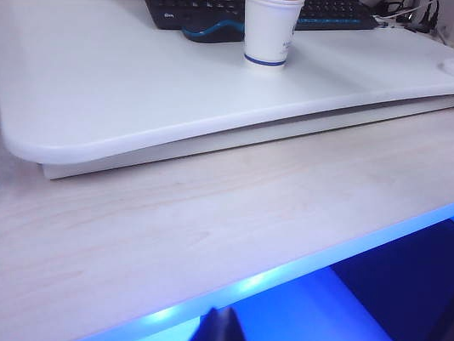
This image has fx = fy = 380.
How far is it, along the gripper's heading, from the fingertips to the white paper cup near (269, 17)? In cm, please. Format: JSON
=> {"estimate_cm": 41.7}
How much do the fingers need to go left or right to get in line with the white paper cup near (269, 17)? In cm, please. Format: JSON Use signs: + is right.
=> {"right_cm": 1.5}
